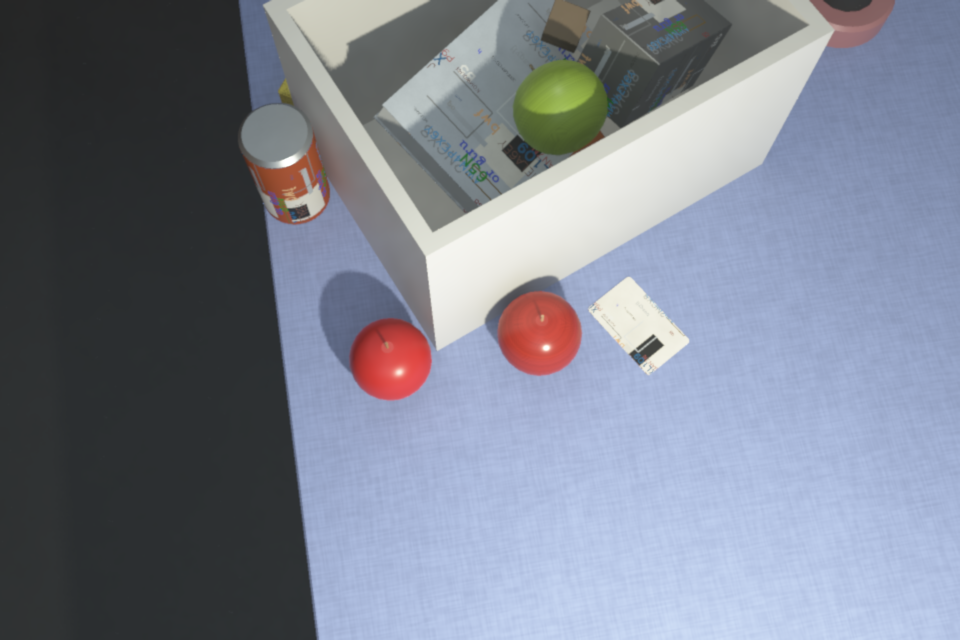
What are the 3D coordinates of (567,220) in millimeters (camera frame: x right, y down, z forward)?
(73, -83, 844)

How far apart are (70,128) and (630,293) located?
4.606 ft

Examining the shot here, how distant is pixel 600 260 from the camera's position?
98.2cm

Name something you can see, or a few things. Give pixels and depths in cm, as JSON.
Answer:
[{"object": "block", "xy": [565, 25], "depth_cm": 86.6}, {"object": "card", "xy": [638, 325], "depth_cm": 95.8}]

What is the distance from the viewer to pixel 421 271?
2.607 feet

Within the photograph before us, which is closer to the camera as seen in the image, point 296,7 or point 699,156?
point 296,7

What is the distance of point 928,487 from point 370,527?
49.9 centimetres

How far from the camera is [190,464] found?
1.733m

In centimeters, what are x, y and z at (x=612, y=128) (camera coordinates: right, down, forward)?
(13.5, -19.4, 102.9)

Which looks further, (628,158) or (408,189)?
(408,189)

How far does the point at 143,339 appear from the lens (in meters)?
1.810

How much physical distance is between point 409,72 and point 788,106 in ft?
1.181

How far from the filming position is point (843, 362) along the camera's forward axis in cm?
94.7

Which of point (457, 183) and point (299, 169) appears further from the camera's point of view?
point (299, 169)

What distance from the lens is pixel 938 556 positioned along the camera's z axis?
886 mm

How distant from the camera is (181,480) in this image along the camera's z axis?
5.654 feet

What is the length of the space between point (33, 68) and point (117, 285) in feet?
1.685

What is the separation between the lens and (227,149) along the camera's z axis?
194.3 cm
